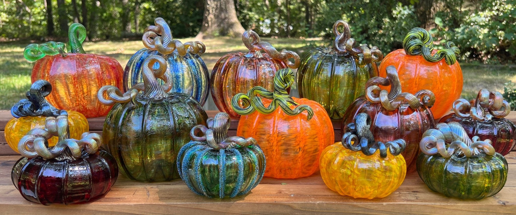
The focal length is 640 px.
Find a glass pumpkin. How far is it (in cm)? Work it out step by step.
Location: (149, 124)
Edge pixels: (142, 180), (158, 55)
Span in the image = √((158 - 142)² + (180 - 55)²) = 126 px
Real span ≈ 19.7 cm
Distance = focal length × real span / span in the image = 640 × 19.7 / 126 = 100.1 cm
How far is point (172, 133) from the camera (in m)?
0.997
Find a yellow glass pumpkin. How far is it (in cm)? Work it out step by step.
Location: (362, 162)
Edge pixels: (320, 158), (406, 168)
Span in the image = √((406 - 320)² + (168 - 158)²) = 87 px
Real span ≈ 12.6 cm
Distance = focal length × real span / span in the image = 640 × 12.6 / 87 = 92.7 cm
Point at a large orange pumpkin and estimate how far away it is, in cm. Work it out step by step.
Location: (284, 127)
Edge pixels: (253, 87), (317, 169)
Span in the image = √((317 - 253)² + (169 - 87)²) = 104 px
Real span ≈ 16.4 cm
Distance = focal length × real span / span in the image = 640 × 16.4 / 104 = 100.9 cm
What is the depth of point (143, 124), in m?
0.985
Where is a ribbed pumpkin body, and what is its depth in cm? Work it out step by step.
Location: (65, 177)
Edge pixels: (13, 182), (117, 174)
Span in the image = √((117 - 13)² + (182 - 174)²) = 104 px
Real span ≈ 14.9 cm
Distance = focal length × real span / span in the image = 640 × 14.9 / 104 = 91.7 cm
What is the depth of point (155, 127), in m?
0.986
